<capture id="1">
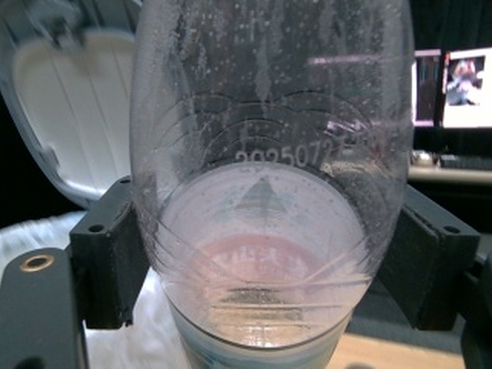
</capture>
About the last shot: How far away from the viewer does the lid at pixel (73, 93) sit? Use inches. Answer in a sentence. It's about 11.5in away.
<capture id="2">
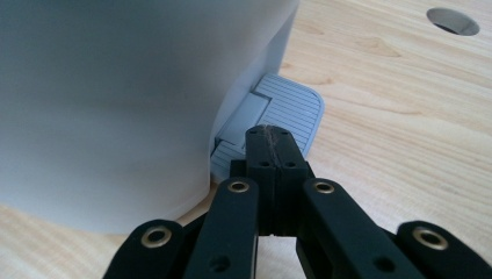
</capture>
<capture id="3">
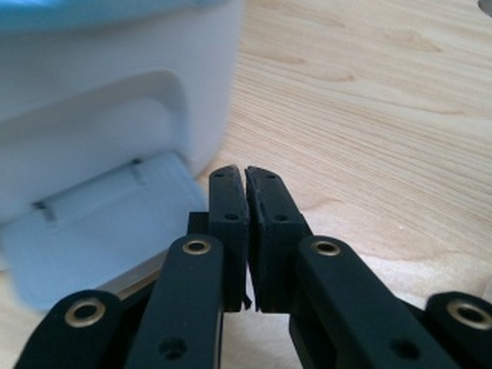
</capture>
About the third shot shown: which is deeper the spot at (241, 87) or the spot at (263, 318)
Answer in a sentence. The spot at (241, 87) lies farther out.
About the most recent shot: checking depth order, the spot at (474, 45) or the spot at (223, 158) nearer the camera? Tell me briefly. The spot at (223, 158).
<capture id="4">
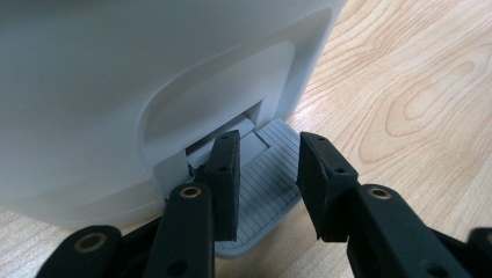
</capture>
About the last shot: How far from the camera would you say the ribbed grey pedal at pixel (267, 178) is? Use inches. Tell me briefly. Roughly 3.9in from the viewpoint.
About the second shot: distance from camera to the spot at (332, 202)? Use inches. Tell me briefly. Around 2.6in.
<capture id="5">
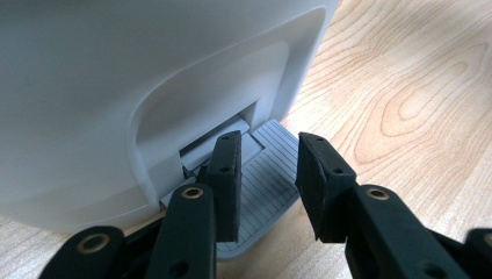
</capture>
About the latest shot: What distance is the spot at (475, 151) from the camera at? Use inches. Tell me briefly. Close to 5.9in.
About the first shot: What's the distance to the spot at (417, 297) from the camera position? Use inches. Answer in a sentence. It's roughly 3.2in from the lens.
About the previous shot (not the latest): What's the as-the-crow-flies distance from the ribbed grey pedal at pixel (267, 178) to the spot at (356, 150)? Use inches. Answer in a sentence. It's about 2.7in.
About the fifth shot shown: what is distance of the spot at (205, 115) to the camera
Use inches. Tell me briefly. Looks like 2.9in.
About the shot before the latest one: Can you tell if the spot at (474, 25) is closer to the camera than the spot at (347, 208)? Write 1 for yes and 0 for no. 0
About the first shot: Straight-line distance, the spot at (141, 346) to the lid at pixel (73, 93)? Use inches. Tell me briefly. About 8.8in.
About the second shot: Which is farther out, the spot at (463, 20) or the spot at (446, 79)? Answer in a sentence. It's the spot at (463, 20).
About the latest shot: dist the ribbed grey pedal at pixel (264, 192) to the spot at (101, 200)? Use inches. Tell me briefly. Estimated: 2.1in.
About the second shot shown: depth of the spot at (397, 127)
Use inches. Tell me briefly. Close to 6.6in.
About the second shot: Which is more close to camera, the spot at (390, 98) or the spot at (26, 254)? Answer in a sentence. That's the spot at (26, 254).
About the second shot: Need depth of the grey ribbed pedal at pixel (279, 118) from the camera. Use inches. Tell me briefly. Estimated at 5.4in.
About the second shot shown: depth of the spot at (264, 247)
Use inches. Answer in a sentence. It's 4.7in away.
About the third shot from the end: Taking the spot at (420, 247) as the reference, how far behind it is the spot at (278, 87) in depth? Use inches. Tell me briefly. Looks like 2.1in.
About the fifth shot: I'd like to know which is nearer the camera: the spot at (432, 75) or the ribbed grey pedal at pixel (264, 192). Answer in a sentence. That would be the ribbed grey pedal at pixel (264, 192).
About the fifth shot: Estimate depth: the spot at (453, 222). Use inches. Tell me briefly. Looks like 4.8in.
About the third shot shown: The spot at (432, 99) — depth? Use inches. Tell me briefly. Maybe 8.4in.
